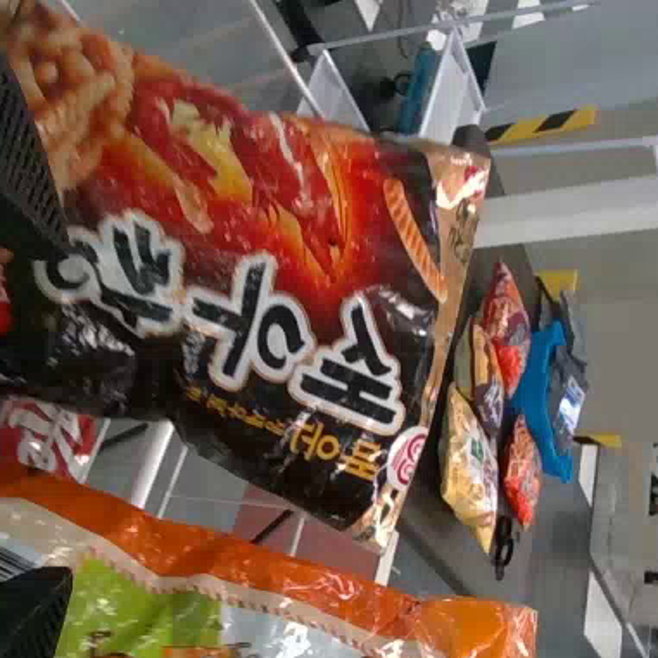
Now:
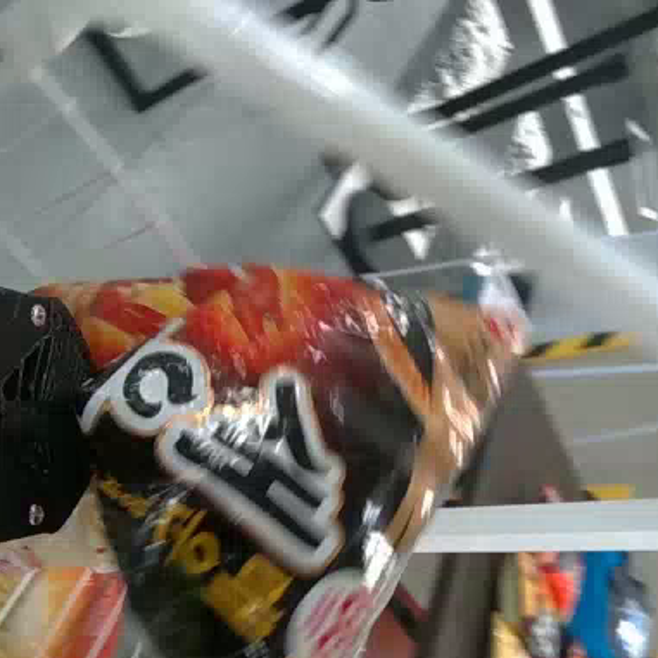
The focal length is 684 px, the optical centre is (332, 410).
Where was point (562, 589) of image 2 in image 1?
[510, 363]
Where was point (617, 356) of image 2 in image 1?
[575, 135]
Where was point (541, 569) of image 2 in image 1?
[493, 343]
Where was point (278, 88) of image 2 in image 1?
out of view
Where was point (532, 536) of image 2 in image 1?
[535, 220]
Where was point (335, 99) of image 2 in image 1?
out of view
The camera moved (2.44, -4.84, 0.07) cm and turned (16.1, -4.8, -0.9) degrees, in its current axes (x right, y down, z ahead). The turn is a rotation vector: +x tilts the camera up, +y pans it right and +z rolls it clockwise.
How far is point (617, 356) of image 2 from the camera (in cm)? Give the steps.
Match in image 1: (575, 135)
Lens distortion: small
Without the rotation = (575, 135) rotated by (-16.1, 4.8, 0.9) degrees = (625, 339)
Disparity in y = 339 - 356 = -17 px
Pixels from centre = 339 - 410 = -71 px
Depth = (focal length * move down - pixels from centre * move ahead) / disparity = (684 * (-4.84) - (-71) * 0.07) / (-17) = (-3310.56 - (-4.97)) / (-17) = -3305.59 / (-17) = 194.4 cm
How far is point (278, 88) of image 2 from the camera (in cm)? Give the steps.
Match in image 1: out of view, so can't triangulate
Depth ≈ 16.8 cm
